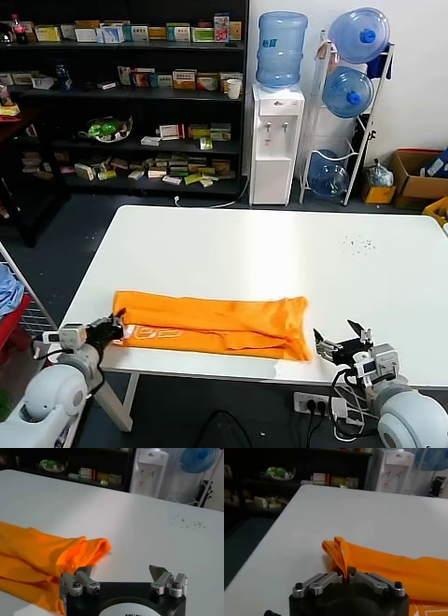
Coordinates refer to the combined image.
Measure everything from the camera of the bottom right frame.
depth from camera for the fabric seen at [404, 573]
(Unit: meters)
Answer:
0.270 metres.
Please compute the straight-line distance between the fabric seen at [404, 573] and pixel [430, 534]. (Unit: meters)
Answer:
0.185 metres.
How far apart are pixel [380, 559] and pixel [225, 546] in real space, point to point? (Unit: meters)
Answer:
1.583 metres.
